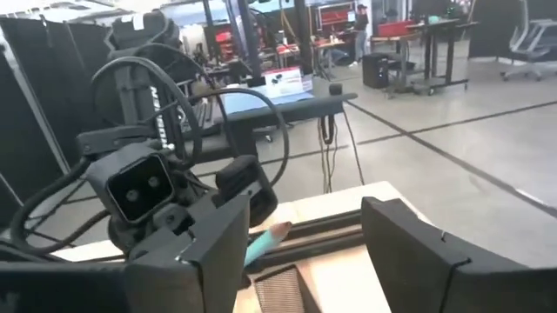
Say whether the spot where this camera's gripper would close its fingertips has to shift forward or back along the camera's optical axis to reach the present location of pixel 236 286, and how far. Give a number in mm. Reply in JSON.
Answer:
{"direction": "back", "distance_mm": 21}

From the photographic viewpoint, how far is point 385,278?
87mm

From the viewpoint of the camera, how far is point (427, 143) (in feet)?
8.983

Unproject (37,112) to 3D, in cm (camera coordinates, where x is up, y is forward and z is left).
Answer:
(46.8, 290.3, 250.6)

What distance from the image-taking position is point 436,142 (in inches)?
107.25

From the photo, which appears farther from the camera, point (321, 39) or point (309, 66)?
point (321, 39)

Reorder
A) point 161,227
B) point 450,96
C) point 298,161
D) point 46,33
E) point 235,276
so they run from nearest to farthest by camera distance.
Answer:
point 235,276 → point 161,227 → point 298,161 → point 46,33 → point 450,96

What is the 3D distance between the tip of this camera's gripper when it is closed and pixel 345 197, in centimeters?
53.2

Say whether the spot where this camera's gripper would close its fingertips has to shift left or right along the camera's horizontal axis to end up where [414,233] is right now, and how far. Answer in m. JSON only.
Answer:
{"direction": "right", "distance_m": 0.025}

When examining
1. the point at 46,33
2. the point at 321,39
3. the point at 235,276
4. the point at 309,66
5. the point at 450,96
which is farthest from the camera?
the point at 321,39

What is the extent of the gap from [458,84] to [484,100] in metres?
0.884

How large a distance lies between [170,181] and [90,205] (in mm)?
2978

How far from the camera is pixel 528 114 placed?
2954 mm

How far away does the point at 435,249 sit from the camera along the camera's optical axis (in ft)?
0.213

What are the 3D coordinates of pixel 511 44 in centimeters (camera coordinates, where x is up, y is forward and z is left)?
(161.7, 400.5, -332.0)

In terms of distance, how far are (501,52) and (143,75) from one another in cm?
525.3

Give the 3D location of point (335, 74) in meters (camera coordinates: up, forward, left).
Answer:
(1.410, 4.773, -0.950)

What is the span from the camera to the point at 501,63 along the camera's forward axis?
13.466 feet

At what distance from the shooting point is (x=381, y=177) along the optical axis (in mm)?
2315

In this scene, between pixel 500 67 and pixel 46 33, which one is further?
pixel 500 67

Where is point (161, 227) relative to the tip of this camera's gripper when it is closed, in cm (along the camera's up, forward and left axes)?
(-3.2, 9.5, 9.6)

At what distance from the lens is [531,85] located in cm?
368.6

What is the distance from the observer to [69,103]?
10.636 ft

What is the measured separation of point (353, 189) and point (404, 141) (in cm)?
249.6

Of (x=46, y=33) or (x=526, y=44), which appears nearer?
(x=46, y=33)

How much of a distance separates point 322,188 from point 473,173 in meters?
1.155

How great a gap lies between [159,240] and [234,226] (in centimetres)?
13.2
